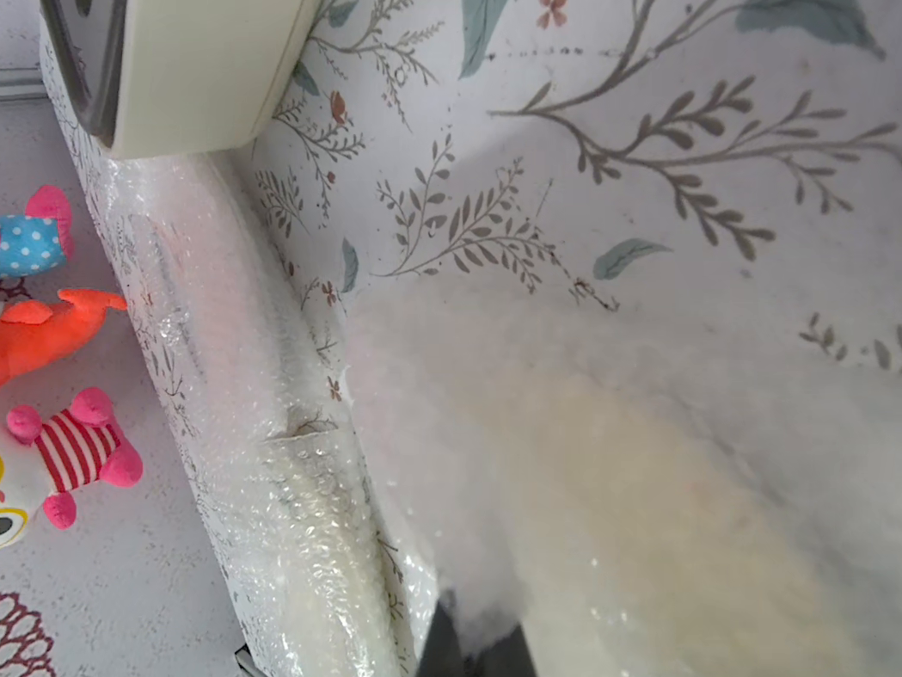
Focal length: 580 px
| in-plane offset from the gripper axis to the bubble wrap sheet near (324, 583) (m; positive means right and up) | -0.081, -0.169 |
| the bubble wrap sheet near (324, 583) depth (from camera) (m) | 0.300 |
